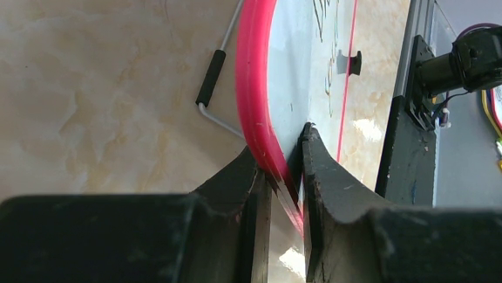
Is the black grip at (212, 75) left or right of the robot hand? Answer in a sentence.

In this image, the black grip at (212, 75) sits on the gripper's left.

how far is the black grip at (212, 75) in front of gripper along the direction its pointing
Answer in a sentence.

Counting only the direction the gripper points, the black grip at (212, 75) is ahead of the jaw tips by 10.7 cm.

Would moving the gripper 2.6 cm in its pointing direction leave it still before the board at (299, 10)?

no

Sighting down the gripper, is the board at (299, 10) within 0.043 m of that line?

no

